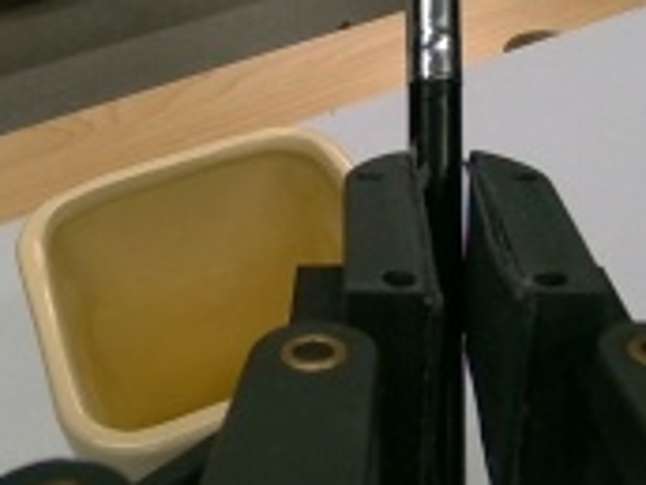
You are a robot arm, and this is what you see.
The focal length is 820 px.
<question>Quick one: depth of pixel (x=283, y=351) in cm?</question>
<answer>That's 7.2 centimetres.</answer>
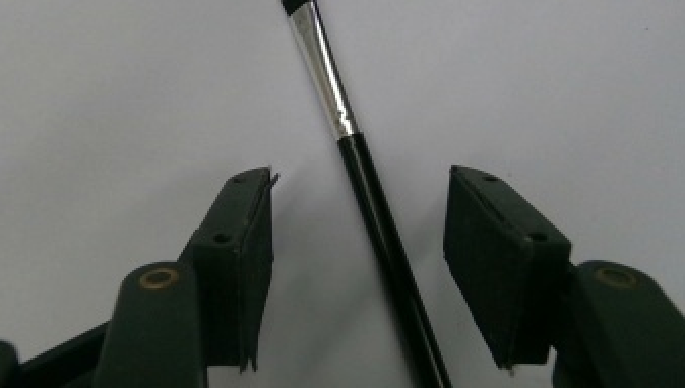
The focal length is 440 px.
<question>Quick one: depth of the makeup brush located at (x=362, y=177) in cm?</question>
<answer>That's 11.8 centimetres.</answer>
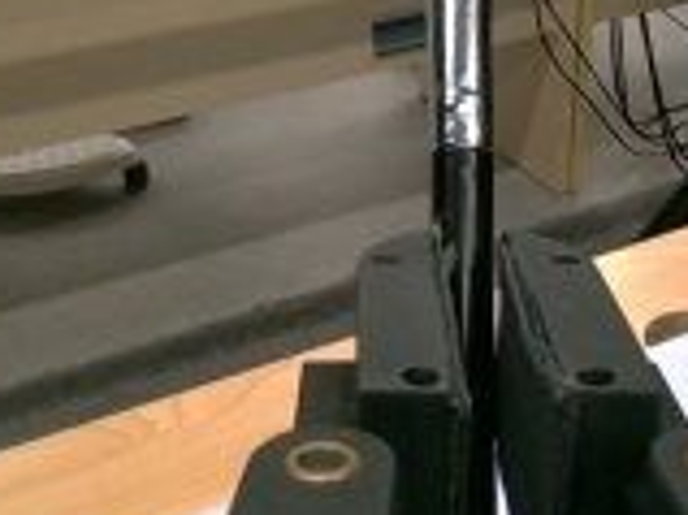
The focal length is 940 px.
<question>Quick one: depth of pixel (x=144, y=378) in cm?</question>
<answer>That's 143.3 centimetres.</answer>
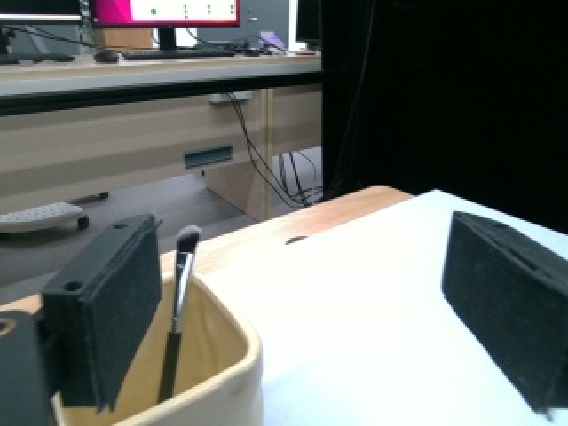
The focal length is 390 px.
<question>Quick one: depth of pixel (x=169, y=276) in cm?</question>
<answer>That's 19.7 centimetres.</answer>
